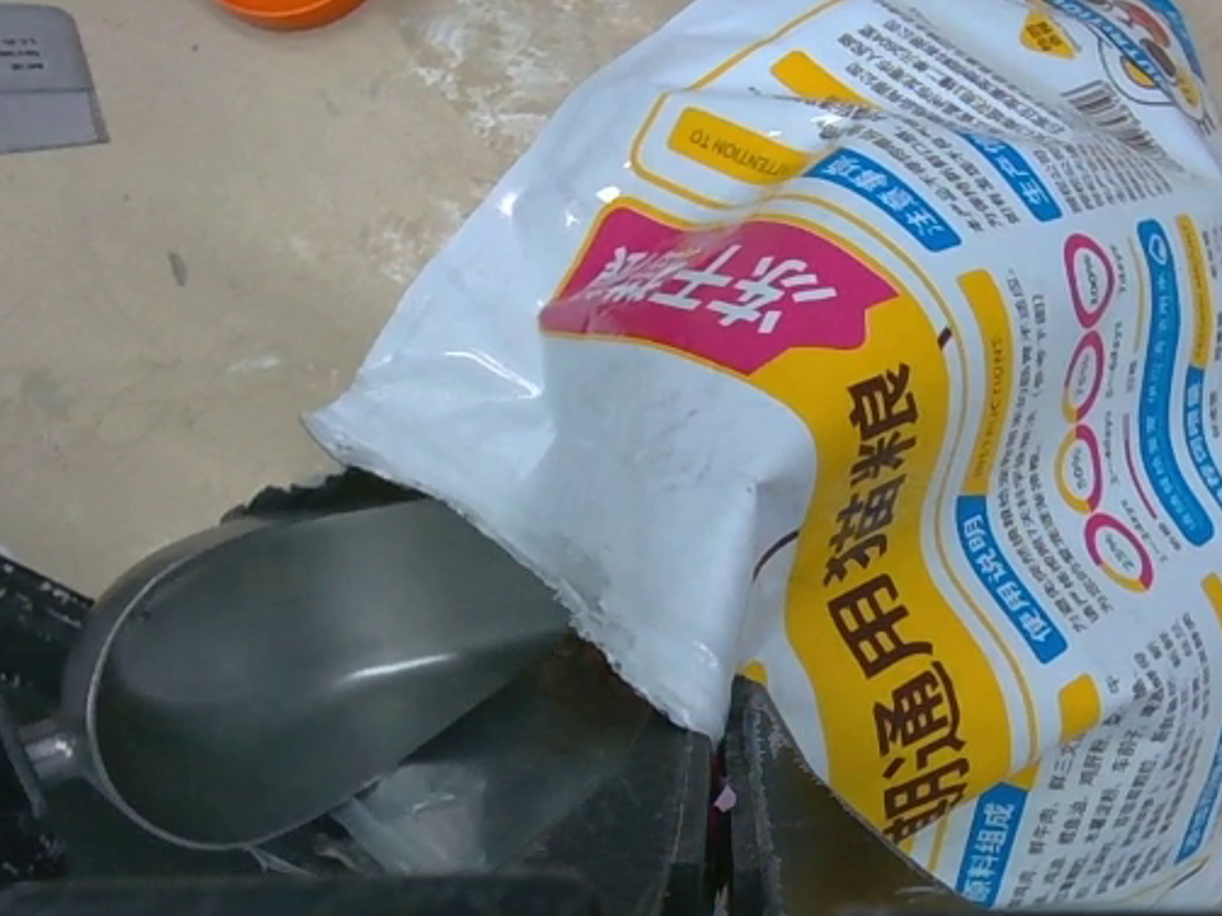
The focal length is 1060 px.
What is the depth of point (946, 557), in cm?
17.9
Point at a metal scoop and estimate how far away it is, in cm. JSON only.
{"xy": [297, 642], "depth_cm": 26.2}
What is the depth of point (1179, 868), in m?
0.227
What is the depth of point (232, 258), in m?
0.427
